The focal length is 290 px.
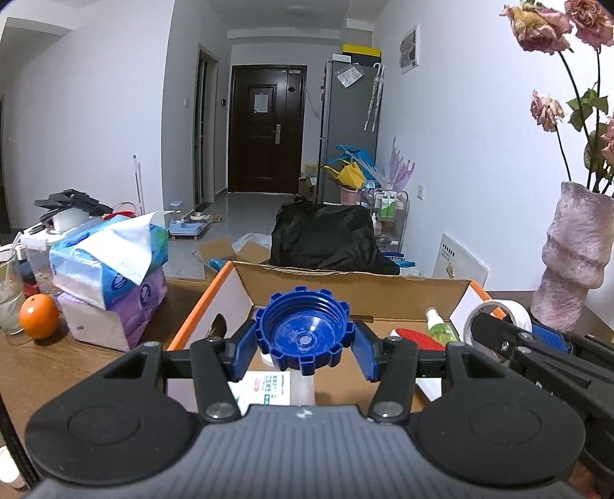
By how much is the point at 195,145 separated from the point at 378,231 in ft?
8.441

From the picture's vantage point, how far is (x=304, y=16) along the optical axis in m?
2.930

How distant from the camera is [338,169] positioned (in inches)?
103.54

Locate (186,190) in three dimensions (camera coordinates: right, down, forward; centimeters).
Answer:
(-135.3, -73.2, 299.5)

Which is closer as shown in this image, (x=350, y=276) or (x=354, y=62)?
(x=350, y=276)

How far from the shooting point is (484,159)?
3.236 ft

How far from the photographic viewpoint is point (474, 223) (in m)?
1.085

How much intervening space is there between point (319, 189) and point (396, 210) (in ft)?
4.177

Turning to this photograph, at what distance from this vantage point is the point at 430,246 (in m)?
1.507

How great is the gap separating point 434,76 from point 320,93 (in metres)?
3.110

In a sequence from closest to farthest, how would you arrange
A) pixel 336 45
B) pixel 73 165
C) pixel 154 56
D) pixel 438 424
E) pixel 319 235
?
pixel 438 424 → pixel 319 235 → pixel 154 56 → pixel 73 165 → pixel 336 45

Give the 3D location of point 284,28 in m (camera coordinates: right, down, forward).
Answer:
(-0.334, -3.479, 3.376)

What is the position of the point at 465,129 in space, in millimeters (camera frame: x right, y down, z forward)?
(757, -596, 1114)

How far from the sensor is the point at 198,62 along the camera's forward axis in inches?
104.12

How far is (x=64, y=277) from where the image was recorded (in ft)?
0.804

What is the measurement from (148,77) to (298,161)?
2856 mm

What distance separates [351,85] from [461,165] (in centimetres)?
182.3

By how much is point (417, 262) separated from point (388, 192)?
499mm

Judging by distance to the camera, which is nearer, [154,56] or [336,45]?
[154,56]

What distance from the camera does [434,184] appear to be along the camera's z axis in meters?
1.470

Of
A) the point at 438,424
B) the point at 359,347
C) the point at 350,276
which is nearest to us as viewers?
the point at 438,424

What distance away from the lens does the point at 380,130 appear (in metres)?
2.563

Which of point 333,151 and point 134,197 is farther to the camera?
point 333,151
